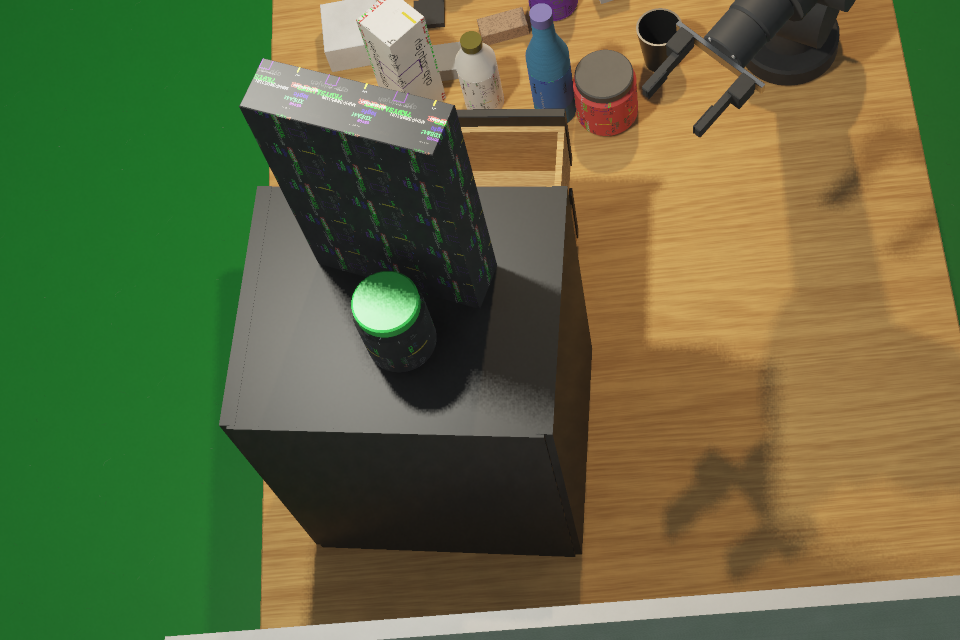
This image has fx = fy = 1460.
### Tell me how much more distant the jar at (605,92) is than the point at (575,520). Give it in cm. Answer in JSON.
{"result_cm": 28}

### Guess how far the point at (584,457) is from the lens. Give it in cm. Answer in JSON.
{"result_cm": 185}

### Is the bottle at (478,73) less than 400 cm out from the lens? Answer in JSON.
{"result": true}

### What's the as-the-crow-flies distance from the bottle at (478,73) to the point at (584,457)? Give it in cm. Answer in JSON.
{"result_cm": 56}

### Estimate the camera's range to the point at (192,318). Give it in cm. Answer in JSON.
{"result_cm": 276}

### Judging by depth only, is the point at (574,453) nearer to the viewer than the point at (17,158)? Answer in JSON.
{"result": true}

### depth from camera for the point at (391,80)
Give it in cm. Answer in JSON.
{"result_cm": 206}

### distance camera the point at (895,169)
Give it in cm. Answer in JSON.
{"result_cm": 201}

